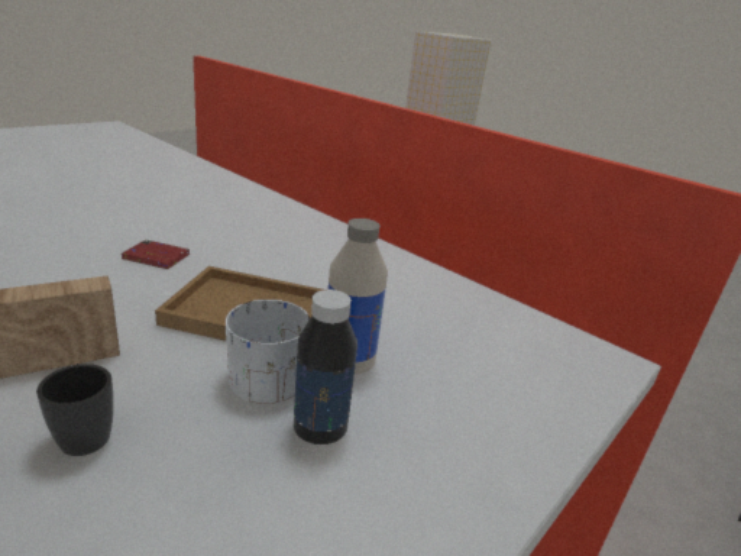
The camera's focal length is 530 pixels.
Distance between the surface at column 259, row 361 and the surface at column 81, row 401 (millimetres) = 140
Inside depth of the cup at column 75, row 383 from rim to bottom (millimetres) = 52
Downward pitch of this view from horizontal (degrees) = 27
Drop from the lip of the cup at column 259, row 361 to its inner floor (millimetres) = 65
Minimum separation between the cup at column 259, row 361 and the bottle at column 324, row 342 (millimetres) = 18
